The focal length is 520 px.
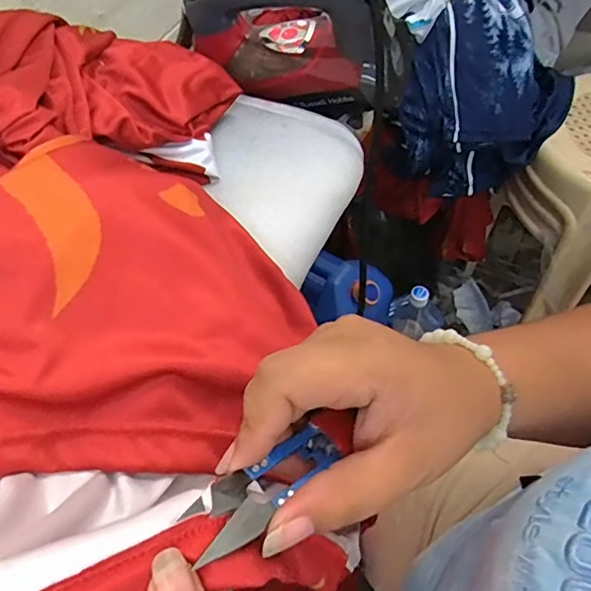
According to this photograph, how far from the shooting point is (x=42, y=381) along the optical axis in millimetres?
277

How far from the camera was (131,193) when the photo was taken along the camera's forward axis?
12.44 inches

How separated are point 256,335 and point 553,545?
187 mm

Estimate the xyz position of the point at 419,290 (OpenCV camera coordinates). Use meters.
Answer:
(0.217, -0.012, 0.922)

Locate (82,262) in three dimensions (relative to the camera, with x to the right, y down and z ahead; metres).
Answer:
(-0.118, -0.019, 0.289)

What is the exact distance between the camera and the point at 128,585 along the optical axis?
6.99 inches

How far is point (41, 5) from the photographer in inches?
25.81

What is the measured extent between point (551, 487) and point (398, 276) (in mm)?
921

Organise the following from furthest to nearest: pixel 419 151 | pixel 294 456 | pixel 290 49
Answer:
pixel 419 151
pixel 290 49
pixel 294 456

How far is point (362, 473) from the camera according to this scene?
0.677 ft

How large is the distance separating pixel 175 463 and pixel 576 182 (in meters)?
0.716

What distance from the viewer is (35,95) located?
320 millimetres

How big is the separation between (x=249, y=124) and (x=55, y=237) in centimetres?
27.3

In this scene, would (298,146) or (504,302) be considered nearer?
(298,146)

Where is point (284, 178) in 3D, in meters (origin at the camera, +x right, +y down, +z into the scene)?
(-0.010, -0.108, 0.473)

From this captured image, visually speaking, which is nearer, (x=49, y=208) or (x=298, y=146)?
(x=49, y=208)

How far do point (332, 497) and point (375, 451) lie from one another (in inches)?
0.94

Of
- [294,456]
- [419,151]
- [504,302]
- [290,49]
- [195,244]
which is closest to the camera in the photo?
[294,456]

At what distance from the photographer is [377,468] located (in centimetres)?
20.9

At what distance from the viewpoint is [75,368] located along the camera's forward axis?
283 mm

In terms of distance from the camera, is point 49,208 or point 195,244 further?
point 195,244

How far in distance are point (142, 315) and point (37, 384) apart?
0.205ft

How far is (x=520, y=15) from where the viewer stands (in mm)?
728
